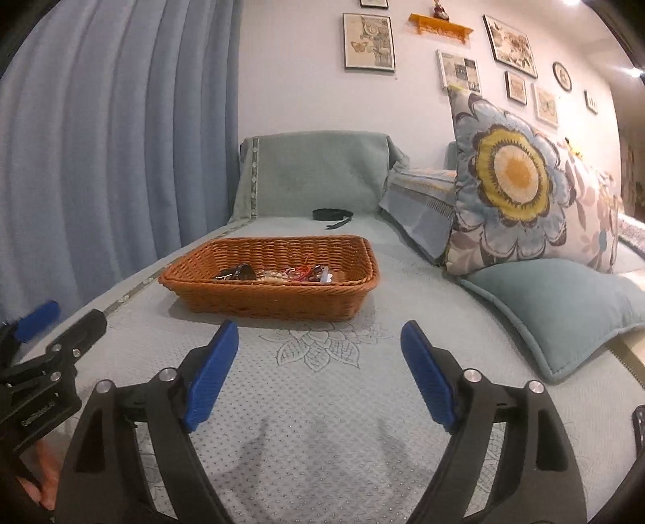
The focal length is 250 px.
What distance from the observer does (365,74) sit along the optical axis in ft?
3.669

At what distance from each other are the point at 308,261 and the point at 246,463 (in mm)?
332

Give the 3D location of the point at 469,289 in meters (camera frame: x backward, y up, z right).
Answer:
(-0.392, -0.049, 0.268)

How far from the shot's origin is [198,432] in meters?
0.143

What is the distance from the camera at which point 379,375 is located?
0.687ft

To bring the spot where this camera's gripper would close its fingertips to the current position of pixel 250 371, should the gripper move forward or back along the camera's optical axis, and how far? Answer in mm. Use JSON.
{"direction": "forward", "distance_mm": 86}

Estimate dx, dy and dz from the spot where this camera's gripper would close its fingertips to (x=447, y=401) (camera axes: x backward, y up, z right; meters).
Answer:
(0.070, -0.006, 0.037)

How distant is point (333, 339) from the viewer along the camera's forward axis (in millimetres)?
263

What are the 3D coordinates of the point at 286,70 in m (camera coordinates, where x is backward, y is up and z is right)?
(-1.133, 1.127, -0.201)

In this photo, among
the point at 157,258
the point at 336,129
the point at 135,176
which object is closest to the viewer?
the point at 135,176

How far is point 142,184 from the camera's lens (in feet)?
1.951

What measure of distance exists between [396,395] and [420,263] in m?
0.381

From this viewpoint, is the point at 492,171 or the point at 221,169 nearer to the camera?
the point at 492,171

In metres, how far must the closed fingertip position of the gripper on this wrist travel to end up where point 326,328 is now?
0.161

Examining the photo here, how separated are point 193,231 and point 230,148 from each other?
2.016 feet

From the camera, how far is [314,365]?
0.737 ft

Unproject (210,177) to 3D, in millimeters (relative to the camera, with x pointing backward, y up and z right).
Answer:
(-1059, 404, -528)

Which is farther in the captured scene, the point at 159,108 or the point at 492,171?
the point at 159,108

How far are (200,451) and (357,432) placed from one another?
0.119 metres

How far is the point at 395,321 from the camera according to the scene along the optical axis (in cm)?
29.9

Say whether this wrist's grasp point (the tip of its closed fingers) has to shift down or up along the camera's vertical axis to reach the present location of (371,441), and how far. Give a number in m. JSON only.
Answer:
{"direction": "down", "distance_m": 0.093}

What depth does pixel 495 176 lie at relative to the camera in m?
0.328

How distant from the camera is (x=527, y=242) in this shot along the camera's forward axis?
325 mm

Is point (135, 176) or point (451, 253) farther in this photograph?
point (135, 176)

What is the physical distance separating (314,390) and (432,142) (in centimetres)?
147.3

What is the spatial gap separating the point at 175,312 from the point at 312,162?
1.038 meters

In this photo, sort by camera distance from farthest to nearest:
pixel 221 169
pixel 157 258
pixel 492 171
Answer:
1. pixel 221 169
2. pixel 157 258
3. pixel 492 171
